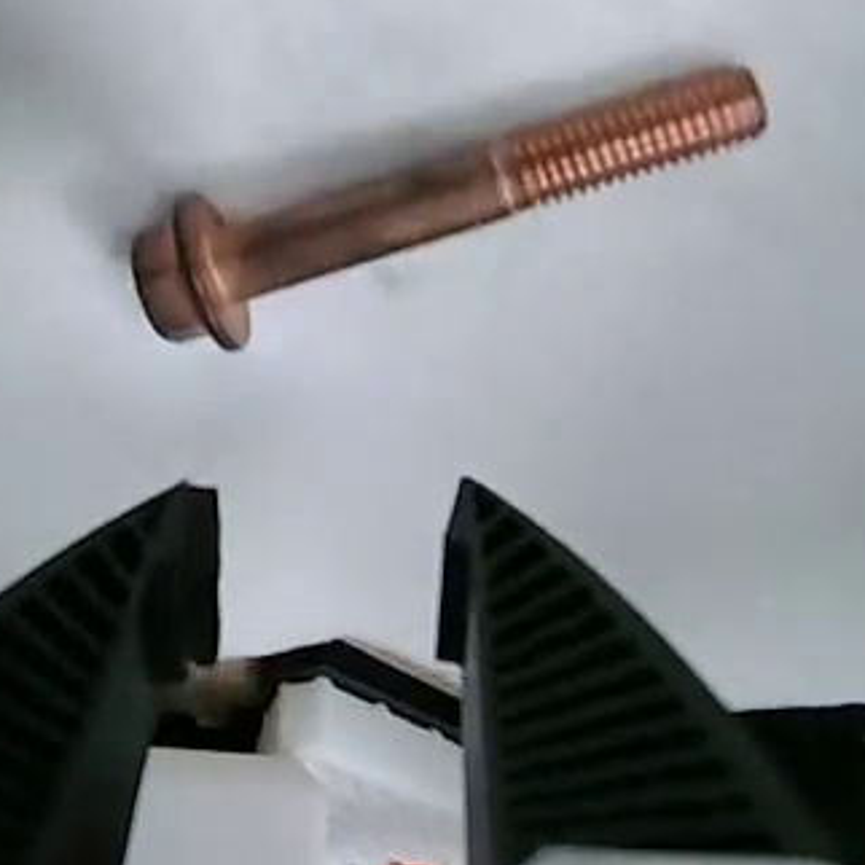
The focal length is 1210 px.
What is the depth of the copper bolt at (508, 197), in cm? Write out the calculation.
Real span: about 8.3 cm
Edge pixels: (137, 291), (762, 134)
Span in the image = sqrt((762 - 137)^2 + (291 - 134)^2) = 644 px
Depth = focal length * real span / span in the image = 1210 * 8.3 / 644 = 15.6 cm
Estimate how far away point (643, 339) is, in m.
0.179
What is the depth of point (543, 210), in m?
0.163
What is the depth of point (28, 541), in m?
0.221
